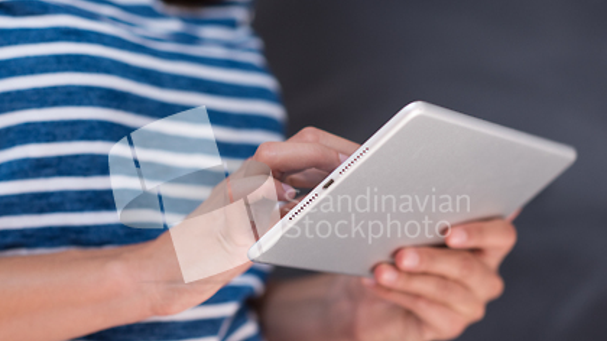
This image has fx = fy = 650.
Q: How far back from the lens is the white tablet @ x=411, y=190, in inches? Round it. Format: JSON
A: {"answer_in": 16}
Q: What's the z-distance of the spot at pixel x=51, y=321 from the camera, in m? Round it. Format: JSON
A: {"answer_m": 0.42}
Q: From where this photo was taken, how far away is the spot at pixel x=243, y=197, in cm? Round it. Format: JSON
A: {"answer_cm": 38}
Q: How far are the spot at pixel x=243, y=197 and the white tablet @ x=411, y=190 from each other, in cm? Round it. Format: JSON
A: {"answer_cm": 11}
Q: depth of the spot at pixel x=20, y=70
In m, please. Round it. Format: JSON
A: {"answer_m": 0.46}
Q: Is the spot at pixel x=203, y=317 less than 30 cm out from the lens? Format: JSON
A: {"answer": false}
